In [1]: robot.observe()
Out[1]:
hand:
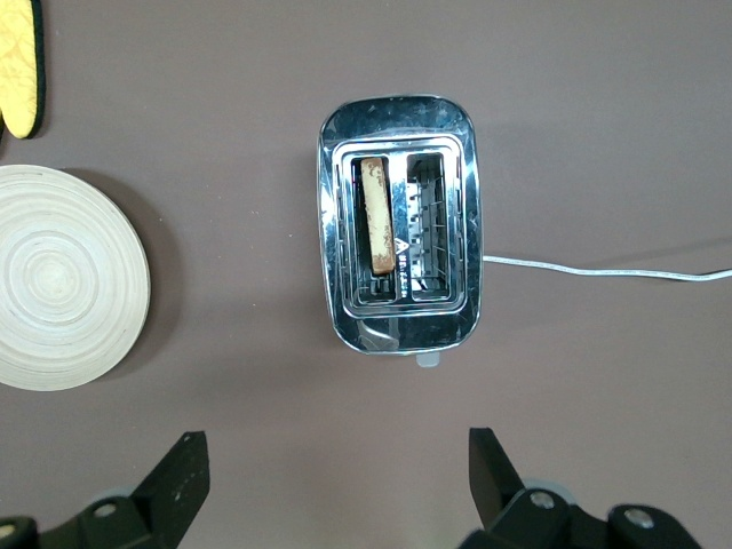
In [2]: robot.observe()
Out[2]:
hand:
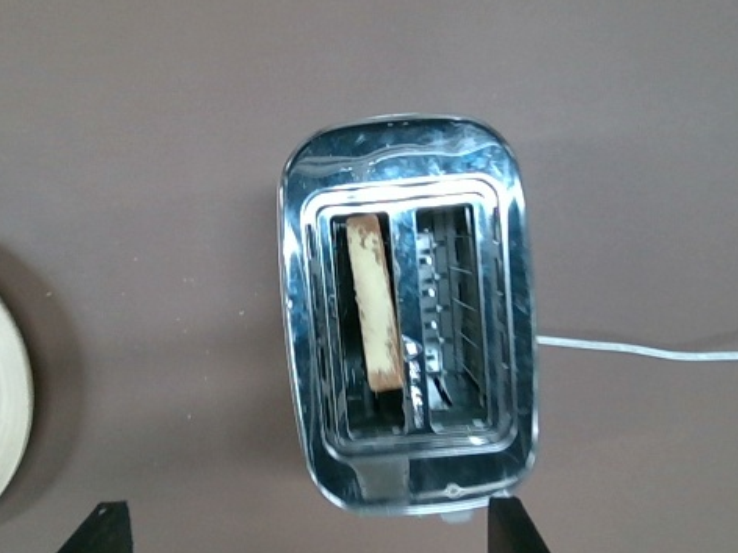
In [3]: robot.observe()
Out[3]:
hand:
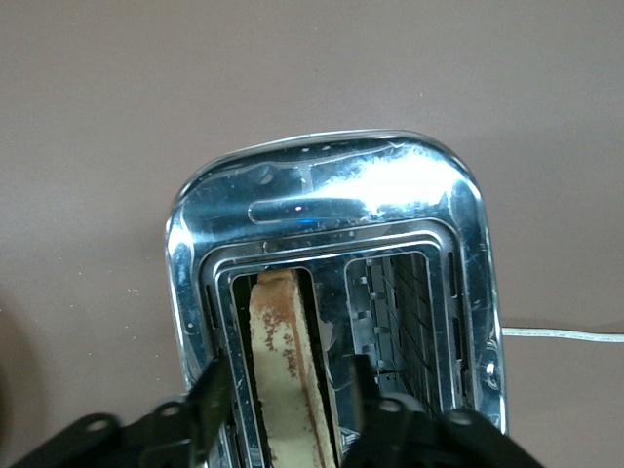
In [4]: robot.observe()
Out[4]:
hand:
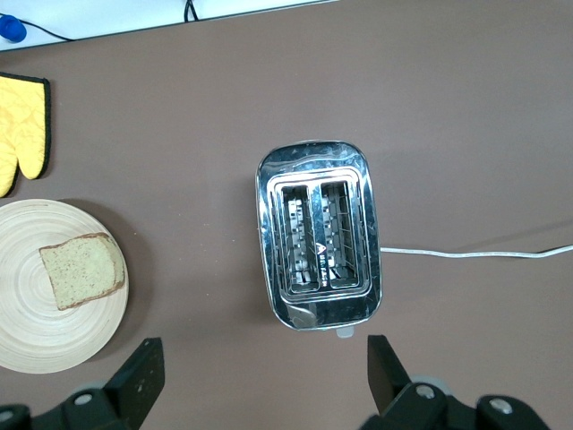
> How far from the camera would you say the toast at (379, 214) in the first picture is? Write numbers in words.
forty-two centimetres
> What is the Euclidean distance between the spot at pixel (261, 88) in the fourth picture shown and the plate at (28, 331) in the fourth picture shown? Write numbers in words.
sixty-one centimetres
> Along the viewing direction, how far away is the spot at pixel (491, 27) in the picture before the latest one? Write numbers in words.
thirty-three centimetres
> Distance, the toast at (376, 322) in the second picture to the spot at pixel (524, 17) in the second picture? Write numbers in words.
thirty-four centimetres
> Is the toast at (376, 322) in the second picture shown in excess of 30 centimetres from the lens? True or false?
true
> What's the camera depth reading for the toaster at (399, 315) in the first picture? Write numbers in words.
forty-three centimetres
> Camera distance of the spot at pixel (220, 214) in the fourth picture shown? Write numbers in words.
sixty-three centimetres
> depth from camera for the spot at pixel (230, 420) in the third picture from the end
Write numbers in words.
fifty-six centimetres
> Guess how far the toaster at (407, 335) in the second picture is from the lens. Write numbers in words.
thirty-seven centimetres
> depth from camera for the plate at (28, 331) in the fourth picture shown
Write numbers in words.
sixty-two centimetres
